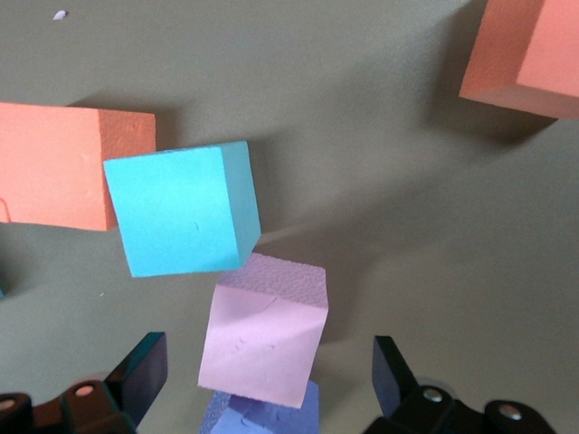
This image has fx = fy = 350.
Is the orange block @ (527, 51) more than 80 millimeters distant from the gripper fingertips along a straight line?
yes
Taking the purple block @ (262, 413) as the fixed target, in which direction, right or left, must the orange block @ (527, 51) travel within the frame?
left
